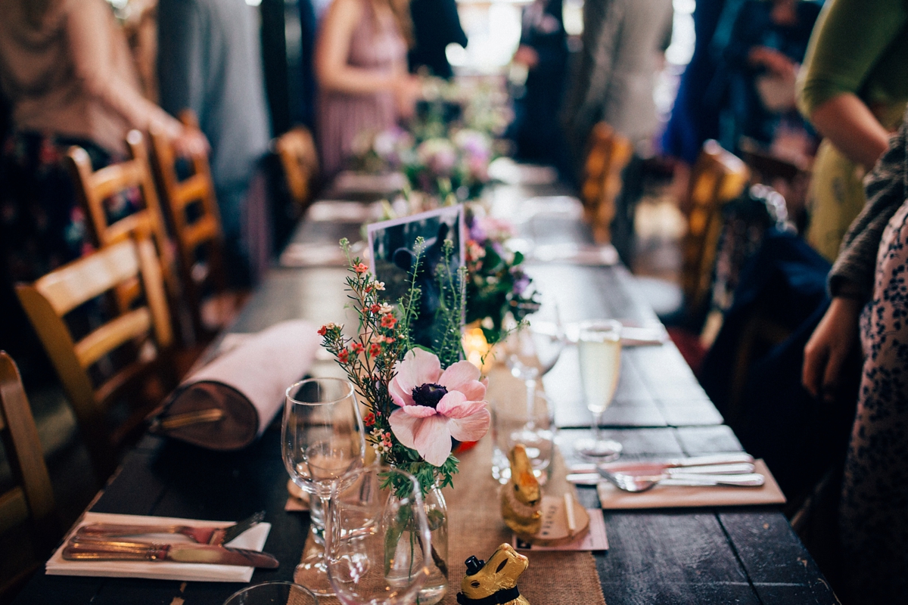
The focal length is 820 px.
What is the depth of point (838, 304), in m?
1.125
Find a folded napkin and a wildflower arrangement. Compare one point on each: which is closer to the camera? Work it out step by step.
Folded napkin: at (160, 567), depth ≈ 78.2 cm
Wildflower arrangement: at (412, 372), depth ≈ 69.8 cm
Compare the depths: 69.8 < 78.2
Answer: wildflower arrangement
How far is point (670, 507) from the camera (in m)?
0.876
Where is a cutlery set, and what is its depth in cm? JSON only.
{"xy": [166, 551], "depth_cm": 80.1}
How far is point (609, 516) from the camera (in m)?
0.866
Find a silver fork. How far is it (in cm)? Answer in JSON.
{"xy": [185, 531], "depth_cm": 82.6}
